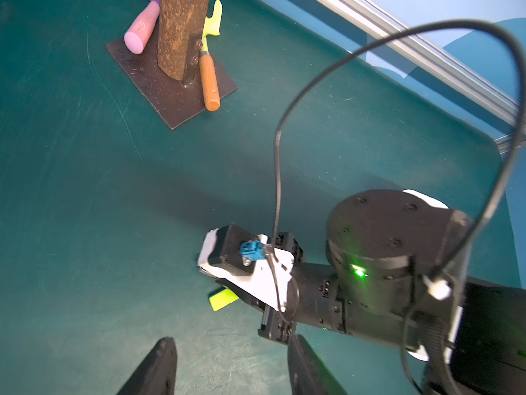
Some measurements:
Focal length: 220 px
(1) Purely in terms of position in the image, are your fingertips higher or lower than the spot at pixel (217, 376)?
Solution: higher
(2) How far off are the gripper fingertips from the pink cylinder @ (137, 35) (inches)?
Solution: roughly 13.8 in
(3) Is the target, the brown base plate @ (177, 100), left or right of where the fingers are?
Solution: left
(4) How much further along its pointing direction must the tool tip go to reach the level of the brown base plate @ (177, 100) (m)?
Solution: roughly 0.292 m
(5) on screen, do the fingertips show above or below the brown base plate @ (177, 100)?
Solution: below
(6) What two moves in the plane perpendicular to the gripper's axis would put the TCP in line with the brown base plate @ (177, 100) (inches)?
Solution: 3.3 in left, 2.8 in up
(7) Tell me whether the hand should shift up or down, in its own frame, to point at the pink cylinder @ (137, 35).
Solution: up
